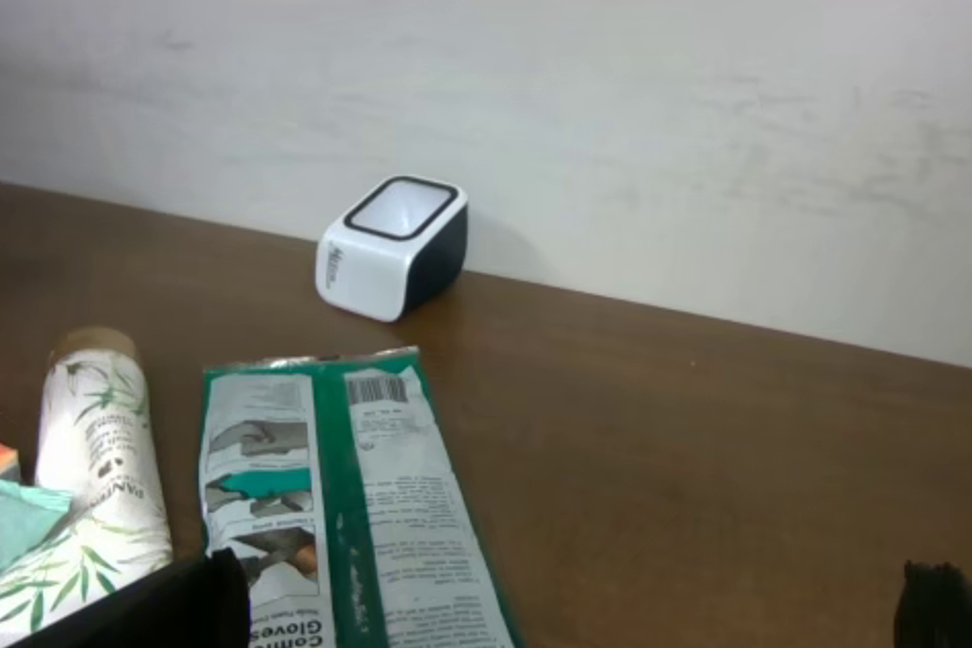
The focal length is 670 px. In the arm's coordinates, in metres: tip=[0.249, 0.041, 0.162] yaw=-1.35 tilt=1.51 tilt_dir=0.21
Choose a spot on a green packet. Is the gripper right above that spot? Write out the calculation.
Green packet: at (384, 634)
Where the gripper would land: below the image
Gap right in the image ≈ -0.056 m
Gap up in the image ≈ 0.117 m
Image right, in the arm's axes = (cos(yaw), sin(yaw)) = (cos(-1.35), sin(-1.35)) = (0.219, -0.976)
Image up, in the arm's axes = (-sin(yaw), cos(yaw)) = (0.976, 0.219)
Move = gap right × image right + gap up × image up = -0.056 × (0.219, -0.976) + 0.117 × (0.976, 0.219) = (0.102, 0.080) m
New position = tip + move = (0.249, 0.041) + (0.102, 0.080) = (0.351, 0.121) m
Distance to move = √(0.102² + 0.080²) = 0.130 m
Lined up (within 0.02 m)? 0.130 ≥ 0.02, so no
